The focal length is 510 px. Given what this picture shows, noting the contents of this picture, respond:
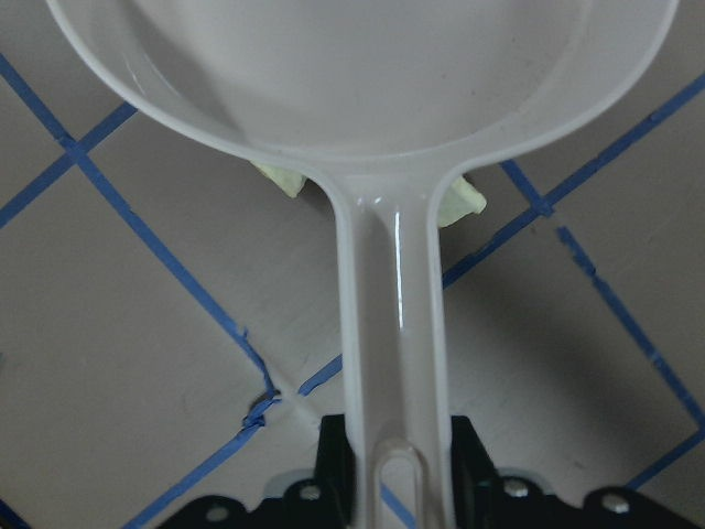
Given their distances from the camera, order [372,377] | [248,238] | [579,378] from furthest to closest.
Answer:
1. [579,378]
2. [248,238]
3. [372,377]

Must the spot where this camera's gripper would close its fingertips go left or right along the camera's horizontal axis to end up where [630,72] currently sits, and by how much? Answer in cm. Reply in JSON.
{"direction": "right", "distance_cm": 9.1}

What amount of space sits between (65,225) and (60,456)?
0.181 meters

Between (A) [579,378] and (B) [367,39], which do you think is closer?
(B) [367,39]

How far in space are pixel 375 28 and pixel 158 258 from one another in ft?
0.801

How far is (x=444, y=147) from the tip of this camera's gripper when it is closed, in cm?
11.6

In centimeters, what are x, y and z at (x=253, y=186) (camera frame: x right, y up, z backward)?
(-7.4, 5.8, -37.1)

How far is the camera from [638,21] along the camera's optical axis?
200mm

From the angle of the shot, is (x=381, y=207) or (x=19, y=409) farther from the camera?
(x=19, y=409)

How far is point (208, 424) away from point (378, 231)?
0.303 metres

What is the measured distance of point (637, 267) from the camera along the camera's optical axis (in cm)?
39.4

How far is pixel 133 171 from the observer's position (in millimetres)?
366

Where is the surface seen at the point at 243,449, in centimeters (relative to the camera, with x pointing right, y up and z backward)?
(-8.8, -14.4, -40.2)

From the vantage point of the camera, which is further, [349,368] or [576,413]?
[576,413]

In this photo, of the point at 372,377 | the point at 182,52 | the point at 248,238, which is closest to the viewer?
the point at 372,377

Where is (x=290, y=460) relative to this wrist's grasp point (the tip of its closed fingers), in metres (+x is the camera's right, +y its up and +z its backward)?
(-0.064, -0.096, -0.245)

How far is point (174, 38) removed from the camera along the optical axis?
0.201 metres

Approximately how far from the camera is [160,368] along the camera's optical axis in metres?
0.389

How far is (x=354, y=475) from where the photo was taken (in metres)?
0.137

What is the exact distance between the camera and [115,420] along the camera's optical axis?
39.4cm

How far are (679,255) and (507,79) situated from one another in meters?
0.268

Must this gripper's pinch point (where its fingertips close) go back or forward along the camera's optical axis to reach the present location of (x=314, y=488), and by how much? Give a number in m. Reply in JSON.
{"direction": "back", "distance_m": 0.048}

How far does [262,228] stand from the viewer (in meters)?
0.376

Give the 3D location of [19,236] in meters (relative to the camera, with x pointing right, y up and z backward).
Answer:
(-0.243, 0.022, -0.369)

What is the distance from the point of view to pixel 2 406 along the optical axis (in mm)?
388

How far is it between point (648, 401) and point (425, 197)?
359 mm

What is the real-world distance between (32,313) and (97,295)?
5.0cm
